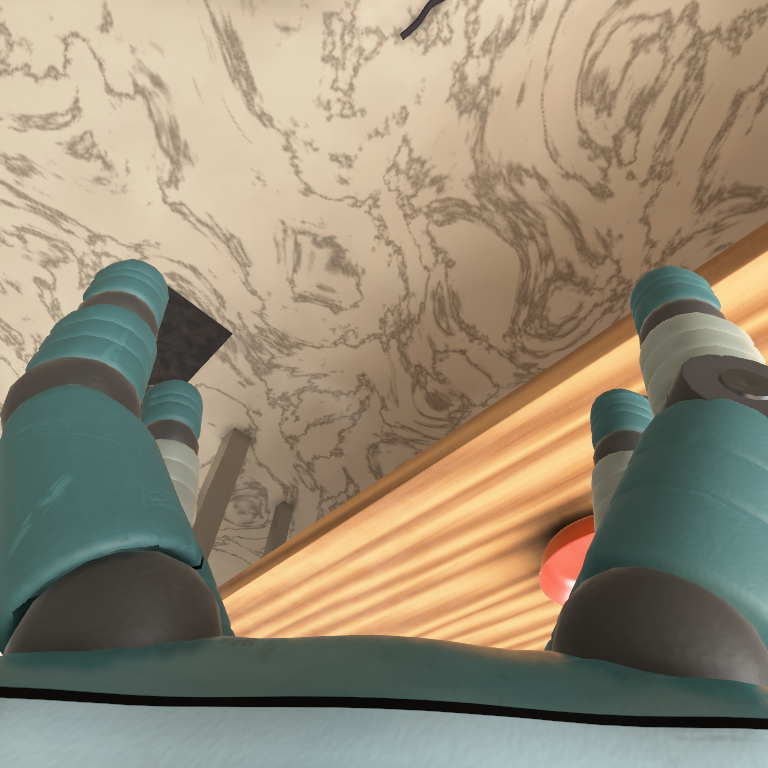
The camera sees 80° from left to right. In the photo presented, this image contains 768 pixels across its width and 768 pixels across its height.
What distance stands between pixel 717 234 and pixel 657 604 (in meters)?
1.371

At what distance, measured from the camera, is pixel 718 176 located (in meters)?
1.030

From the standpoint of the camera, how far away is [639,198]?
1.062 m

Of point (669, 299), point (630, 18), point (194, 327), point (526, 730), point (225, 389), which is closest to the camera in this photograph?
point (526, 730)

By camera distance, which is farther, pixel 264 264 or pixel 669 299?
pixel 264 264

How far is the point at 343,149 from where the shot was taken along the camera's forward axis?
3.330 feet

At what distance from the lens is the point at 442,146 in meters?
1.007

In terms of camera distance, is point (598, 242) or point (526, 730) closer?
point (526, 730)

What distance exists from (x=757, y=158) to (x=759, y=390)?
1.307 meters

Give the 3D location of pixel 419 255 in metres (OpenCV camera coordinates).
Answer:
(0.089, -0.322, 1.154)

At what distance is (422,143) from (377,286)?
1.153ft

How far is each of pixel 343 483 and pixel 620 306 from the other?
3.467 feet

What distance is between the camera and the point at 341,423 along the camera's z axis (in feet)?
4.903

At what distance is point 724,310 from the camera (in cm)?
41.6

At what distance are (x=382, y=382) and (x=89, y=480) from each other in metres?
1.340

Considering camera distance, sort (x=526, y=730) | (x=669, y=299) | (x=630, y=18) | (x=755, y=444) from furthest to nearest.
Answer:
(x=630, y=18) → (x=669, y=299) → (x=755, y=444) → (x=526, y=730)

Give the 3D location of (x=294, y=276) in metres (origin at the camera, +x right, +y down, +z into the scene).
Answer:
(-0.232, -0.279, 1.195)

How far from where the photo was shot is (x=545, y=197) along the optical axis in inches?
41.94

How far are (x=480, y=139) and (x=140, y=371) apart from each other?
3.554 ft

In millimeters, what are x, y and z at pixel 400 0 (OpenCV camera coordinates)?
(31, -718, 862)

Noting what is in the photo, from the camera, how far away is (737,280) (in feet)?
1.309

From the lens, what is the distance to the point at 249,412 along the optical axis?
1475 millimetres

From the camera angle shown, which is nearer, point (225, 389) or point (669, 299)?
point (669, 299)
